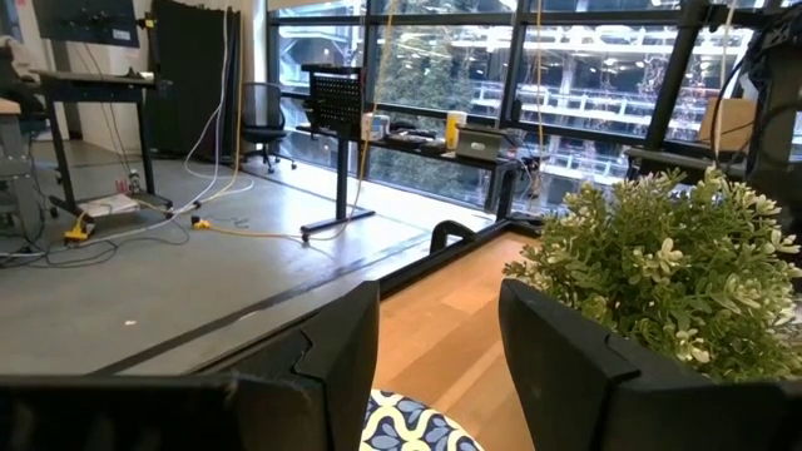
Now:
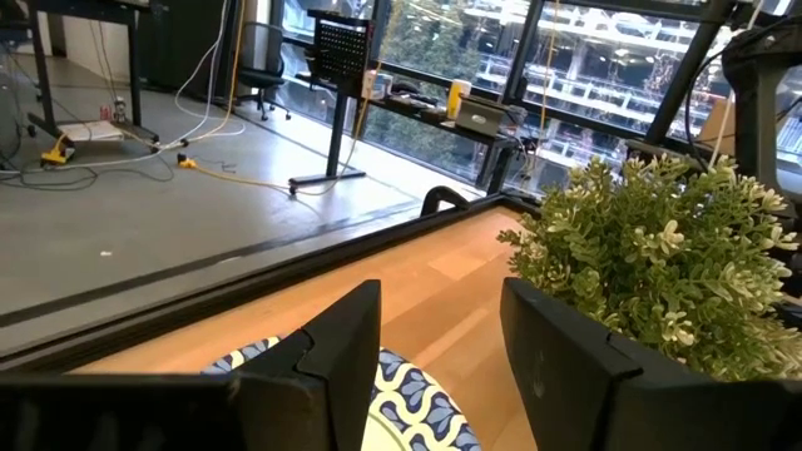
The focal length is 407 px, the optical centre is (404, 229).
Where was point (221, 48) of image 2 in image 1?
[224, 110]
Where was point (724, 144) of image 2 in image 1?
[725, 141]
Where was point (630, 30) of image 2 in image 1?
[616, 40]
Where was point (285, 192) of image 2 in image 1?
[298, 240]
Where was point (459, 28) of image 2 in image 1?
[448, 60]
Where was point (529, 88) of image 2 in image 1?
[524, 107]
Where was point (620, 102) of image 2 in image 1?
[617, 108]
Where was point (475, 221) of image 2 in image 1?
[484, 250]
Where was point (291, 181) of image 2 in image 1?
[302, 228]
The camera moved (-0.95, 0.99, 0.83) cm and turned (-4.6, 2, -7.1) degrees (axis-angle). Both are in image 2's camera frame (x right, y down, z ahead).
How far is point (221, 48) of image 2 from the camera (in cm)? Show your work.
Same point in image 1: (224, 110)
Lens distortion: small
Corrected for the turn = (224, 110) rotated by (4.6, -2, 7.1) degrees = (220, 48)
Parallax in x = 220 − 221 = -1 px, too small to triangulate
Depth by eye ≈ 366.9 cm
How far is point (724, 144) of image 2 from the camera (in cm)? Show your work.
Same point in image 1: (725, 141)
Lens distortion: small
Corrected for the turn = (725, 141) rotated by (4.6, -2, 7.1) degrees = (718, 149)
Parallax in x = 718 − 724 = -6 px, too small to triangulate
Depth by eye ≈ 99.1 cm
